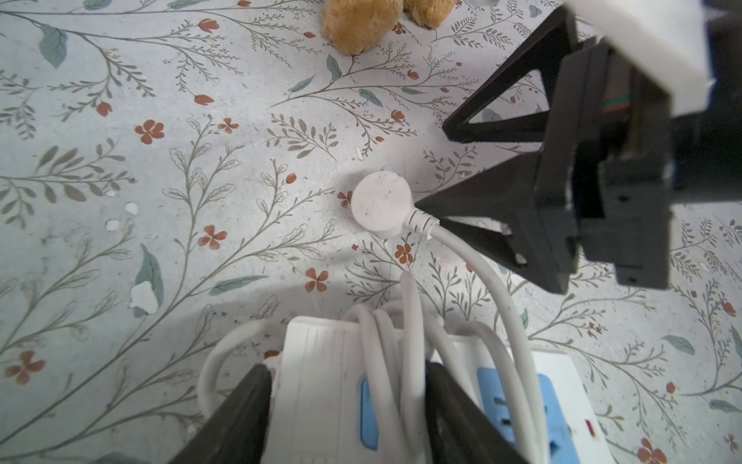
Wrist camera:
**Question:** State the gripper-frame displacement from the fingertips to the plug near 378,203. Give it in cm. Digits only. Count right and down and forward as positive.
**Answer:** [+1.5, -3.3, +7.9]

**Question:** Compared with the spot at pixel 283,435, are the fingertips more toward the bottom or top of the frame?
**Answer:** top

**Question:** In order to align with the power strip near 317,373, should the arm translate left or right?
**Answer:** left

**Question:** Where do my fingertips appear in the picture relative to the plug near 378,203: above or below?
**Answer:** below

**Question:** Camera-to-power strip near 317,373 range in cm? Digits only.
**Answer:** 9.0

